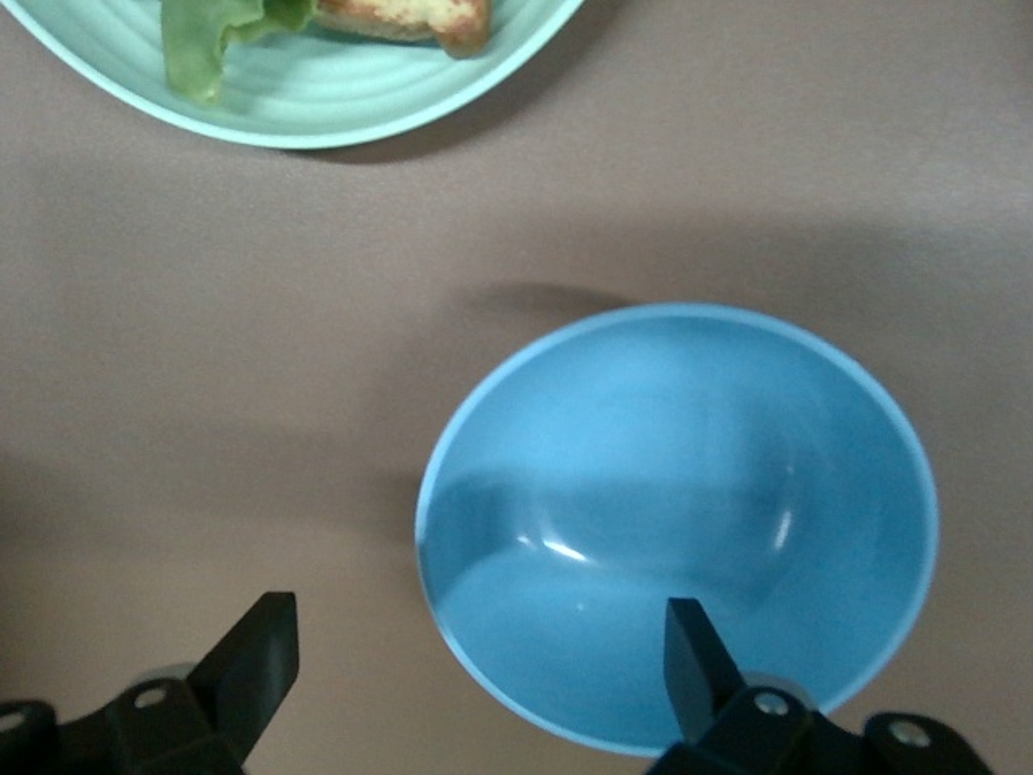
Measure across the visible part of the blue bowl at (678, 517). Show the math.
True size ≈ 13.3 cm
Edges: (424, 588), (925, 458)
Apparent size = sqrt((925 - 424)^2 + (588 - 458)^2) = 518 px
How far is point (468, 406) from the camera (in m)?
0.156
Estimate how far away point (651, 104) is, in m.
0.183
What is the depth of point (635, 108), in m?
0.184
